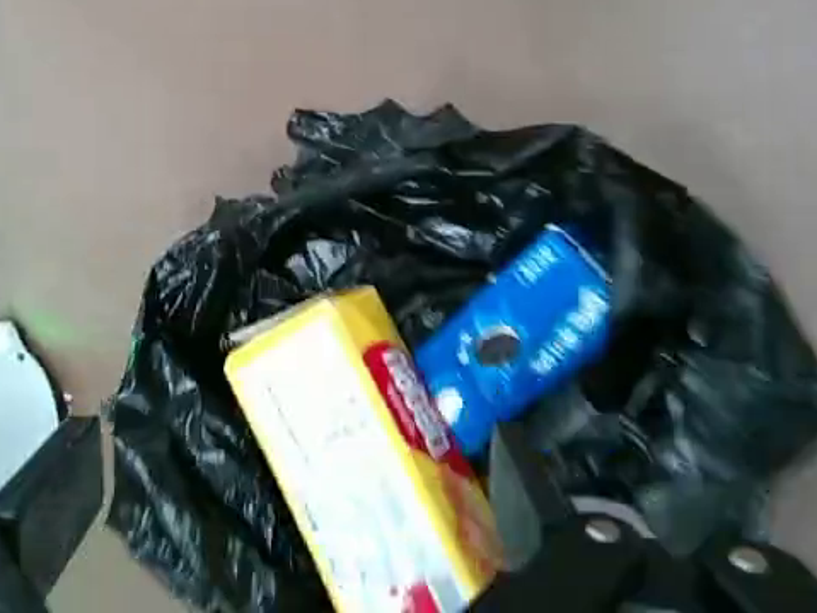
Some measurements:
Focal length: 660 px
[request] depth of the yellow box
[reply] 12.6 inches
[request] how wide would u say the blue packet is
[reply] 2.1 inches
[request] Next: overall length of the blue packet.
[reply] 4.2 inches
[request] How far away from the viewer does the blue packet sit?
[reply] 12.1 inches
